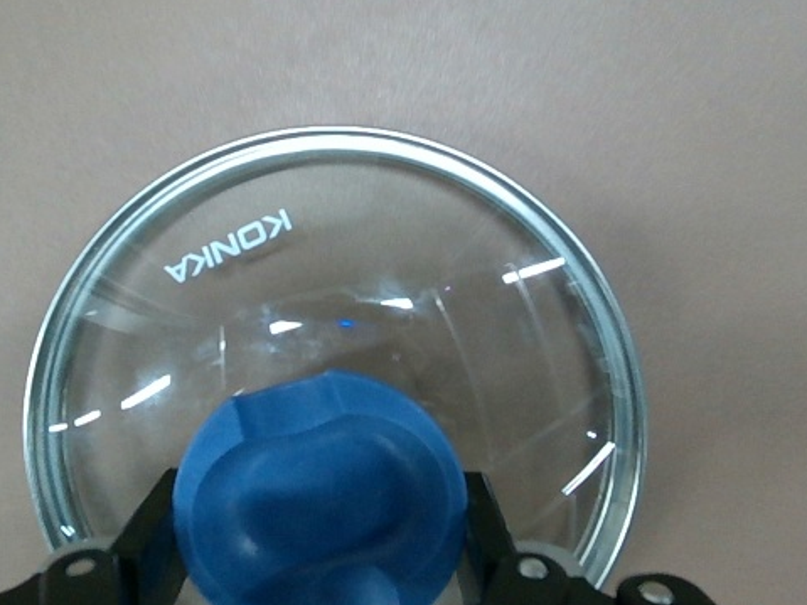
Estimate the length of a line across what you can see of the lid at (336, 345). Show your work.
Physical span ≈ 15.2 cm
Endpoints: (42, 325), (637, 366)
Span in pixels = sqrt((637 - 42)^2 + (366 - 325)^2) = 596 px
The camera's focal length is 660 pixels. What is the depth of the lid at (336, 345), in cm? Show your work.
Distance = focal length * physical span / span in pixels = 660 * 15.2 / 596 = 16.8 cm
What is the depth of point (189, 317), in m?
0.174
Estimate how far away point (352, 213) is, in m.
0.174
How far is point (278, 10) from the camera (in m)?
0.185
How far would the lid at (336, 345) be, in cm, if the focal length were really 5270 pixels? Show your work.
Distance = focal length * physical span / span in pixels = 5270 * 15.2 / 596 = 134.4 cm
